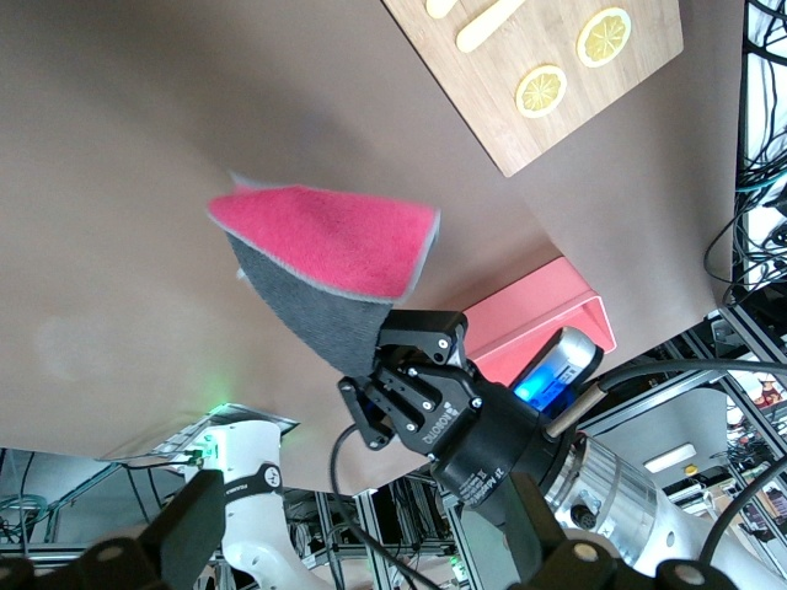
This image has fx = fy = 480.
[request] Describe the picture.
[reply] Robot arms work at a brown table, one of them with a pink and grey cloth, near a pink bin and a wooden board with lemon slices on it.
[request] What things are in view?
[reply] A pink and grey cloth, a wooden board with lemon slices, a pink bin, robot arms, a table and many cables are in view.
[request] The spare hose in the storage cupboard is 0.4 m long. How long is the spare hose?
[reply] The spare hose is 0.4 m long.
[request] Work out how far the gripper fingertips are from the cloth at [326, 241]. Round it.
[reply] 0.21 meters.
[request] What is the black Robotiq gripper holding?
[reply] It is holding a pink and grey cloth.
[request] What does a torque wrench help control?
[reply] How tightly a bolt is turned
